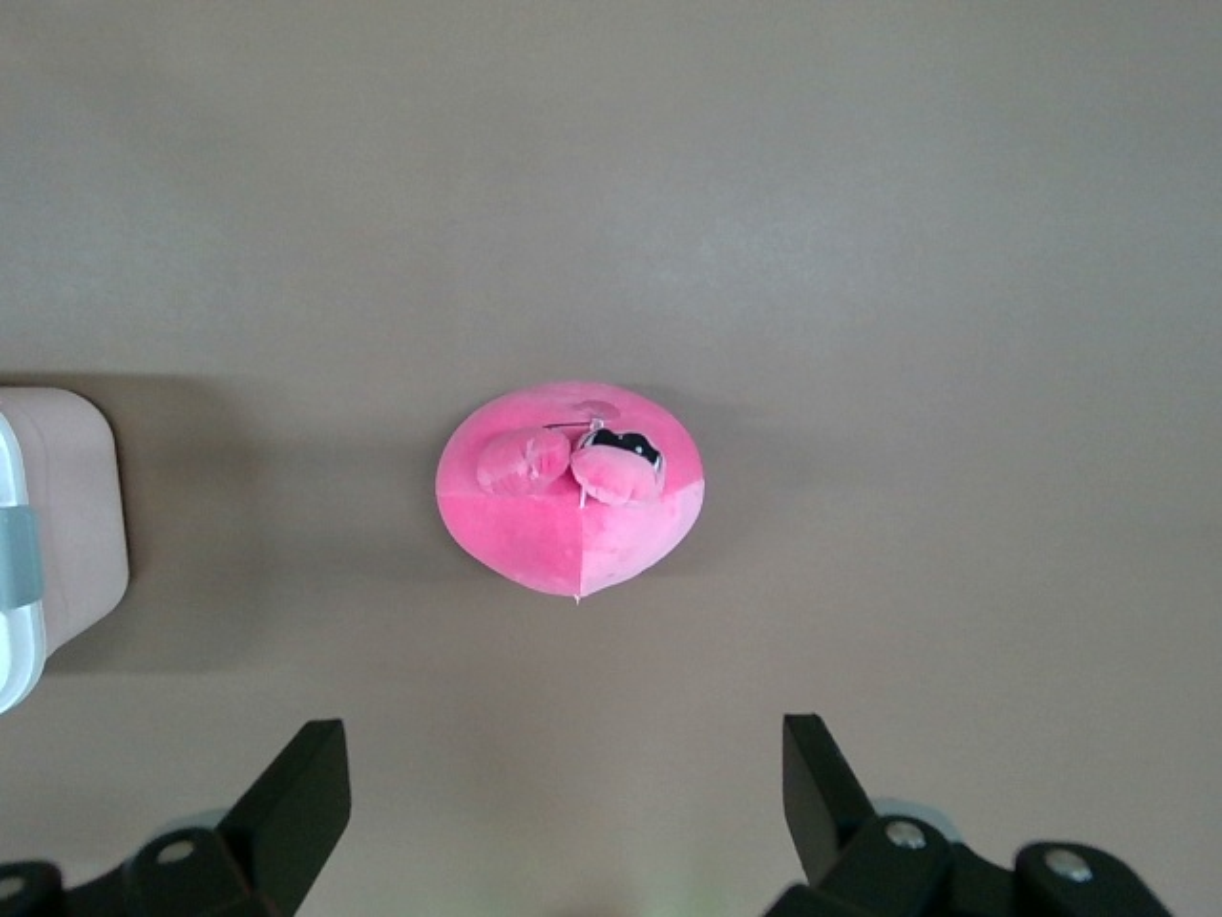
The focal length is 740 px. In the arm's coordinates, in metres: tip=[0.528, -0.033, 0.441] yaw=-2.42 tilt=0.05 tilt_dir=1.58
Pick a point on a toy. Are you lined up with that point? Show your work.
Toy: at (569, 482)
Where the gripper would land: (608, 493)
Gap right in the picture ≈ -0.023 m
Gap up in the picture ≈ 0.004 m
Picture right, in the arm's axes = (cos(yaw), sin(yaw)) = (cos(-2.42), sin(-2.42)) = (-0.751, -0.661)
Picture up, in the arm's axes = (-sin(yaw), cos(yaw)) = (0.661, -0.751)
Move = gap right × picture right + gap up × picture up = -0.023 × (-0.751, -0.661) + 0.004 × (0.661, -0.751) = (0.020, 0.012) m
Target = tip + move = (0.528, -0.033) + (0.020, 0.012) = (0.548, -0.021) m
Distance to move = √(0.020² + 0.012²) = 0.023 m
Lined up (within 0.02 m)? 0.023 ≥ 0.02, so no
